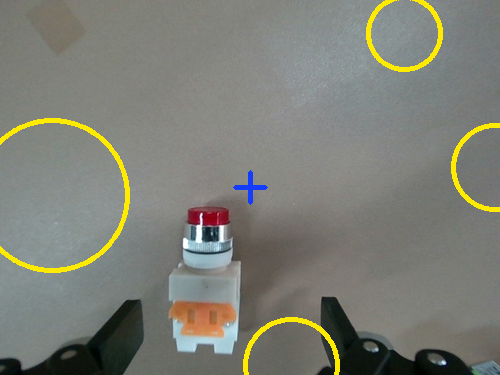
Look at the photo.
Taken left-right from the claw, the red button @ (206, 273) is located 1.5 centimeters to the left.
